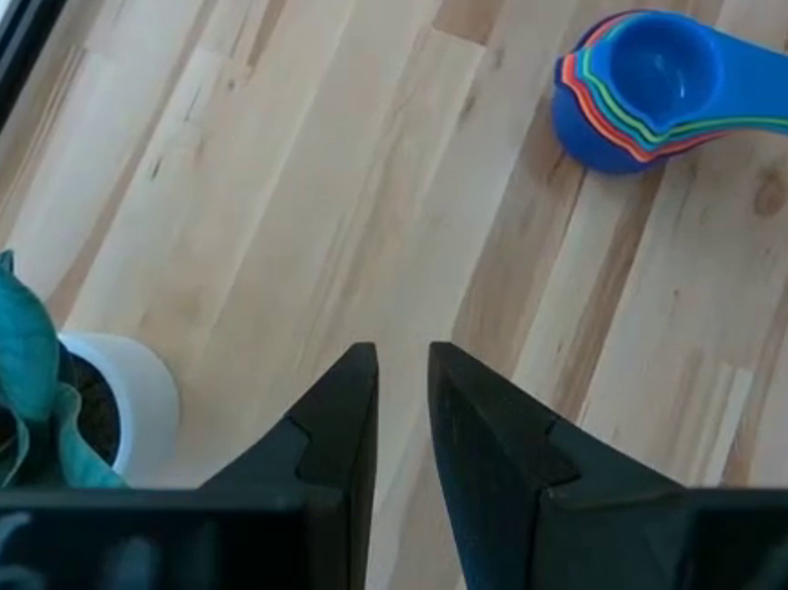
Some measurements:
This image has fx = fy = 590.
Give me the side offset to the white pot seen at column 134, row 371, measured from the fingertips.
left 5.1 in
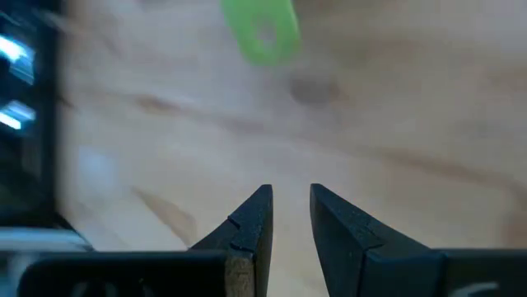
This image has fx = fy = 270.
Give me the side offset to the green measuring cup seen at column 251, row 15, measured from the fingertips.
left 0.7 in
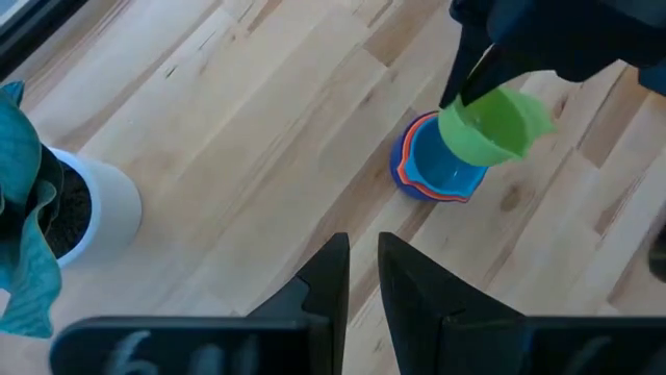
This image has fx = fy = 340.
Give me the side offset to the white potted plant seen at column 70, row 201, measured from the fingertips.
left 8.4 in
